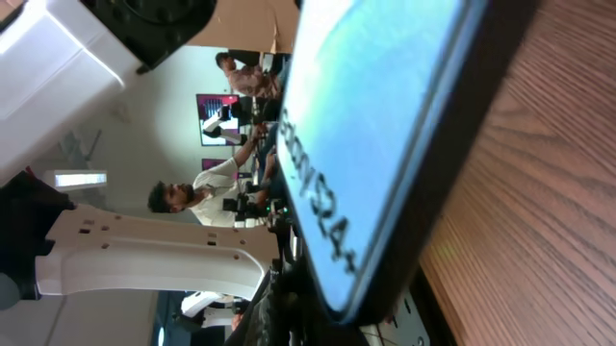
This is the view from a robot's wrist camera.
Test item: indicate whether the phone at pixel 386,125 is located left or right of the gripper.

right

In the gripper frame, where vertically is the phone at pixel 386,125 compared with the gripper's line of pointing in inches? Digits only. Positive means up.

+2.3

